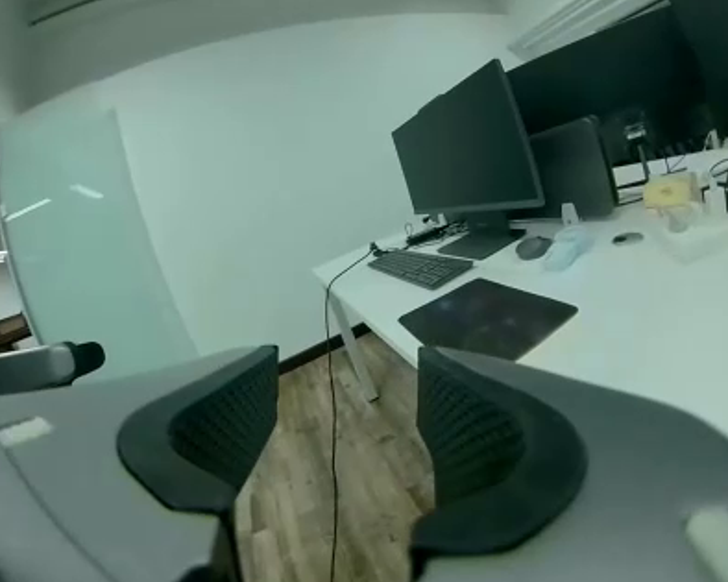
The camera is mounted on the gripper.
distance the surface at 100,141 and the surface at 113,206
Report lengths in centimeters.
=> Best guess: 48 cm.
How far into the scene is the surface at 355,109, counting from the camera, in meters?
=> Its depth is about 1.83 m.
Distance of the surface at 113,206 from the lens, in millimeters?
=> Its depth is about 1343 mm.
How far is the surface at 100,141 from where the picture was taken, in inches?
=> About 48 in.
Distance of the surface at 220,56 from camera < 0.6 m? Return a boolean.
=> false
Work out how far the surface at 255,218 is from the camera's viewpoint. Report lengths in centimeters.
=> It's roughly 173 cm from the lens.
